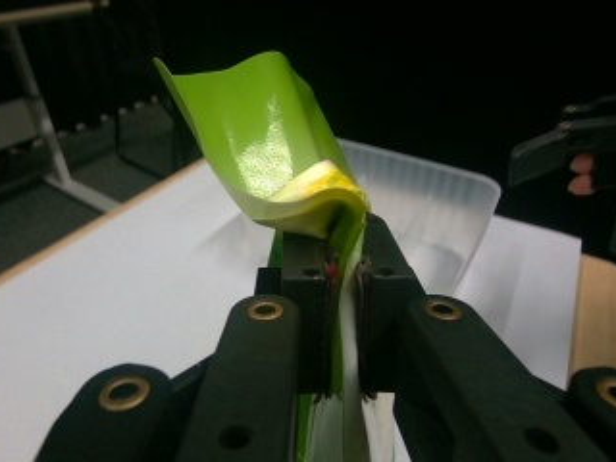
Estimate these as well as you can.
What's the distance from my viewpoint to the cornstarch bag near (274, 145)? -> 4.0 inches
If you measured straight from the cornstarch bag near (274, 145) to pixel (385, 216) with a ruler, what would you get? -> 15.9 inches
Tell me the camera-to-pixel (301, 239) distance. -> 3.7 inches
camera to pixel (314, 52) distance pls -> 37.1 inches
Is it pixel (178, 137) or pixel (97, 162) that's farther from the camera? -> Pixel (97, 162)
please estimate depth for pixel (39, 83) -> 79.1 inches
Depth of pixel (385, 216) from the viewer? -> 19.4 inches
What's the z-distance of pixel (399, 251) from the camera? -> 3.6 inches
